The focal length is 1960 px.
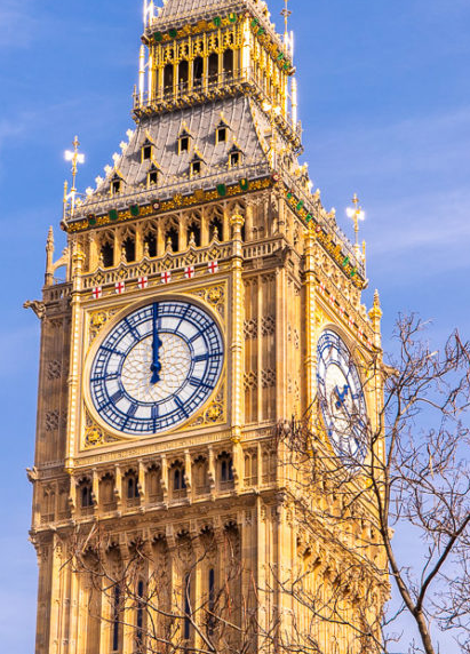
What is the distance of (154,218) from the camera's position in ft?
221

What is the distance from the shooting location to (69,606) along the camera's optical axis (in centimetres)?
6146

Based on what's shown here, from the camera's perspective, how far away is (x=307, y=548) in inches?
2363

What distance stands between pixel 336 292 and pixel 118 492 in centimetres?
1076

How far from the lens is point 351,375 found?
6653 cm

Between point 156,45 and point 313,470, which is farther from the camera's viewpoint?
point 156,45

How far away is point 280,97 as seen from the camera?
2973 inches

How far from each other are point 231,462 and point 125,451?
12.2 feet

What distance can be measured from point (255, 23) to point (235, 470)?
21.6 metres

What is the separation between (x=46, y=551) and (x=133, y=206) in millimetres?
12790

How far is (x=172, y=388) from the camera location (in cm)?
6280

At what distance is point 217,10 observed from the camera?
74.8 meters

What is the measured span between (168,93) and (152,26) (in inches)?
127

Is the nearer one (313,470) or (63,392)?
(313,470)

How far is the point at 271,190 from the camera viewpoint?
65.8 m

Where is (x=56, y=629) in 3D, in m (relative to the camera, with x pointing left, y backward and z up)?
(5.57, -61.10, -9.45)

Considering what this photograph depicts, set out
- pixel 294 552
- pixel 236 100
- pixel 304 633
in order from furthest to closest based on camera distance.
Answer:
pixel 236 100 > pixel 294 552 > pixel 304 633

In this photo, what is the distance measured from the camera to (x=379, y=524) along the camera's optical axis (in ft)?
78.2

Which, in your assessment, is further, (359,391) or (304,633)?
(359,391)

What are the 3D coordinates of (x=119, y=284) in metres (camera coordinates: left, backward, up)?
(3.86, -65.57, 1.43)

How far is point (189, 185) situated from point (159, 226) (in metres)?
1.85

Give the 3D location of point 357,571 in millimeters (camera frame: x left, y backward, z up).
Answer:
(-2241, -35964, -4472)

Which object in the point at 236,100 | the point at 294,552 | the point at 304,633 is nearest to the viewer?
the point at 304,633
